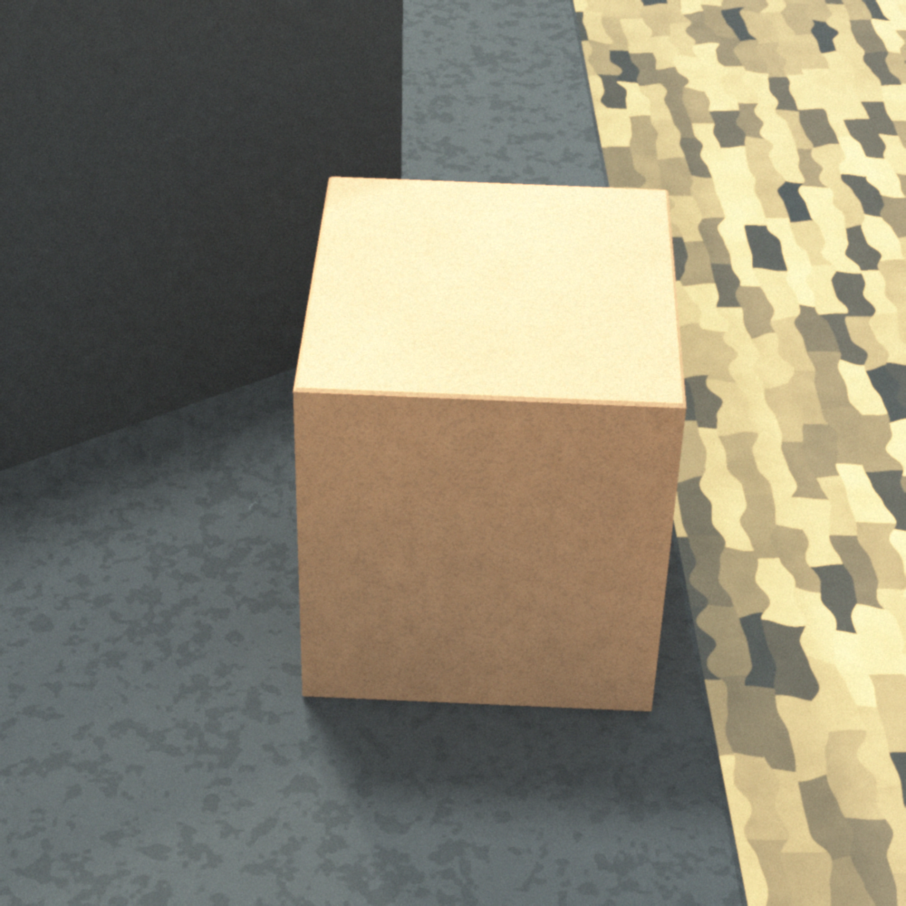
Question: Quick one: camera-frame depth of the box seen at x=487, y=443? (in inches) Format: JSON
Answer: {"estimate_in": 19.1}

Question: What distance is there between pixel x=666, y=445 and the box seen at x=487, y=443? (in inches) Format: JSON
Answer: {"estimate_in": 1.6}

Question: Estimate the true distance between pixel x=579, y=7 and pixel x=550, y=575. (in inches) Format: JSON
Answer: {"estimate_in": 100.1}

